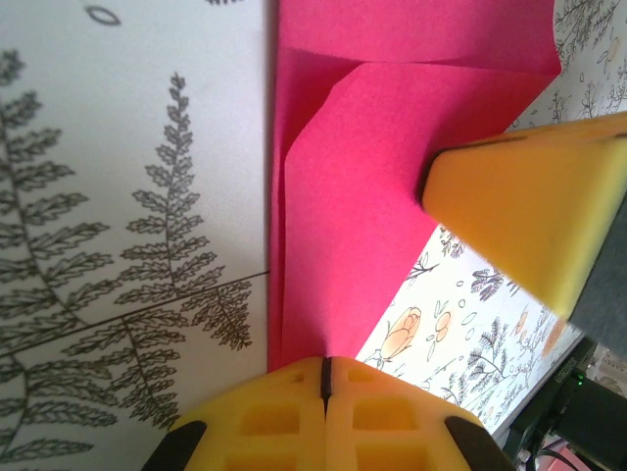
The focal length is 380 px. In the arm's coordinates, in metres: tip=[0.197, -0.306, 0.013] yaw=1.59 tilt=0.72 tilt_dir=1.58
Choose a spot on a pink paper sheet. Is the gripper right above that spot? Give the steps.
Pink paper sheet: at (386, 83)
Going straight down, the gripper lands at: (318, 371)
Offset right in the image ≈ 0.016 m
Offset up in the image ≈ 0.067 m
Image right, in the arm's axes = (cos(yaw), sin(yaw)) = (cos(1.59), sin(1.59)) = (-0.019, 1.000)
Image up, in the arm's axes = (-sin(yaw), cos(yaw)) = (-1.000, -0.019)
Move = offset right × image right + offset up × image up = 0.016 × (-0.019, 1.000) + 0.067 × (-1.000, -0.019) = (-0.067, 0.015) m
New position = tip + move = (0.197, -0.306) + (-0.067, 0.015) = (0.130, -0.291) m
Distance to move = √((-0.067)² + 0.015²) = 0.069 m
Lined up (within 0.02 m)? 0.069 ≥ 0.02, so no
